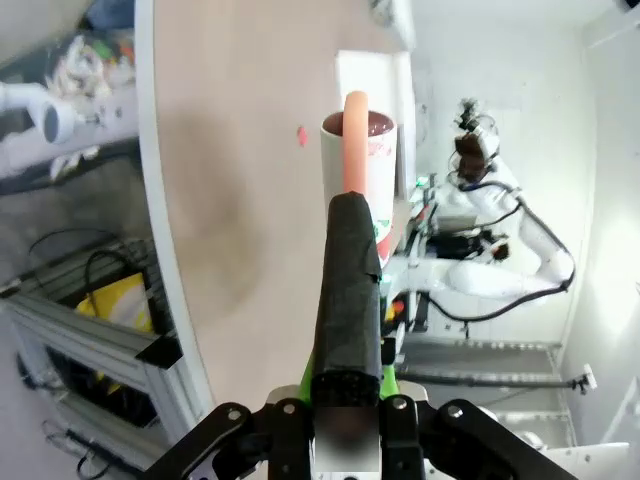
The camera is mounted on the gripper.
What is the distance between the camera and the spot at pixel x=263, y=183, in centimetres?
28.8 cm.
Based on this photo, what's the distance between the spot at pixel x=169, y=160 and the spot at pixel x=36, y=387, in centimetres?
98.5 cm.
Find which of the spot at pixel x=26, y=101 and the spot at pixel x=529, y=331 lies farther from the camera.
The spot at pixel x=529, y=331.
